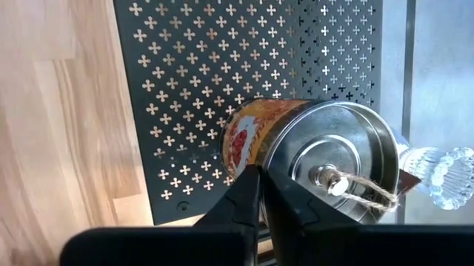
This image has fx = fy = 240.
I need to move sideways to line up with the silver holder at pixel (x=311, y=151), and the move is 2.3 cm right.
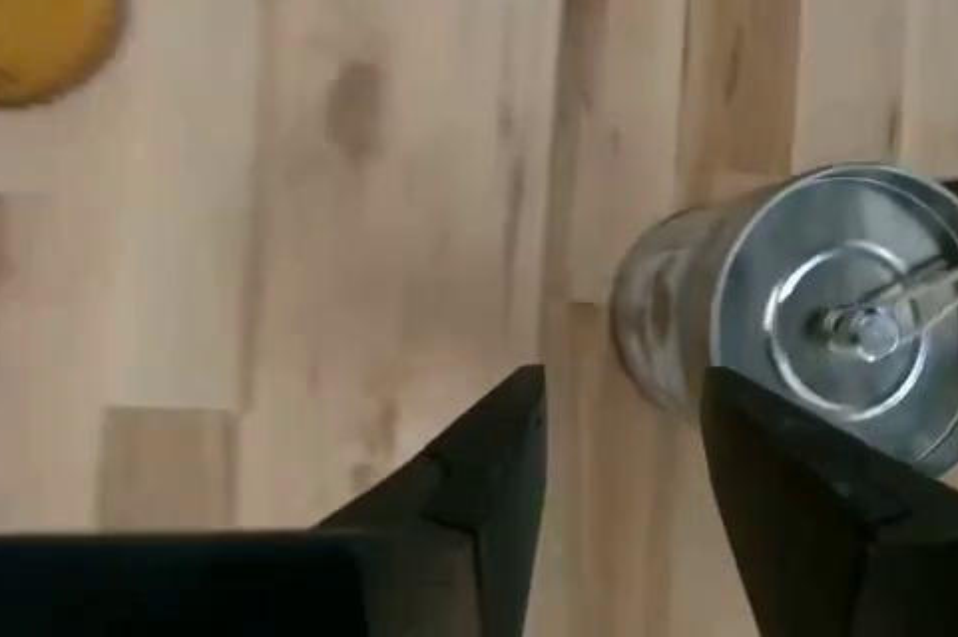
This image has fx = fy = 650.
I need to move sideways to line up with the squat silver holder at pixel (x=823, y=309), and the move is 4.4 cm right.
